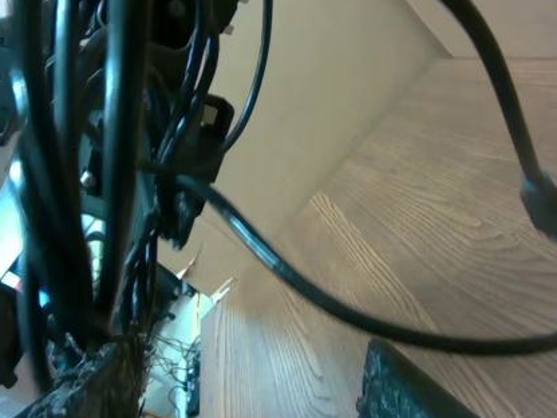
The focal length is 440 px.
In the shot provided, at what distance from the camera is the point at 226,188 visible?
3.207 ft

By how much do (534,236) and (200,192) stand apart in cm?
43.9

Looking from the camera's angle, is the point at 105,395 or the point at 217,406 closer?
the point at 105,395

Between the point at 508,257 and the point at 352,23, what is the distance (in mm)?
600

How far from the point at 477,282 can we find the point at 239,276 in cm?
64.1

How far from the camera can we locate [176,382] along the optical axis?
275.6 centimetres

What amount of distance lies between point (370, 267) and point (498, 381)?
0.902 ft

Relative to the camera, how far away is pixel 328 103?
94.7 cm

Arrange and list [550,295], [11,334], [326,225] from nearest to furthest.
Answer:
[11,334] < [550,295] < [326,225]

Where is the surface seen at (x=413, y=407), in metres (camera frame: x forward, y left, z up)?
(0.069, -0.021, -0.031)

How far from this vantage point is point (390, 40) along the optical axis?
2.996ft

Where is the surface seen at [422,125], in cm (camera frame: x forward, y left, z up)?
(81.4, -26.5, 15.5)

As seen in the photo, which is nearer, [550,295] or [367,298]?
[550,295]

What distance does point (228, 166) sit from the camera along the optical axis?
960mm

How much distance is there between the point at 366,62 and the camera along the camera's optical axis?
0.92 metres

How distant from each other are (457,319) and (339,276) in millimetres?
249

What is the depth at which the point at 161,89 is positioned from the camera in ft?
0.65

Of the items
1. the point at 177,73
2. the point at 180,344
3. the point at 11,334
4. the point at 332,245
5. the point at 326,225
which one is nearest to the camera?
the point at 177,73

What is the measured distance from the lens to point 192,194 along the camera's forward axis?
161 mm

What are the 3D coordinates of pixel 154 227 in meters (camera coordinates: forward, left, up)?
(0.156, 0.045, -0.006)

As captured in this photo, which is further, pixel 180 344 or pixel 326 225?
pixel 180 344

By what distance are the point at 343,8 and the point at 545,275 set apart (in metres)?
0.65

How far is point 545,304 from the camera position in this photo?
1.363 feet
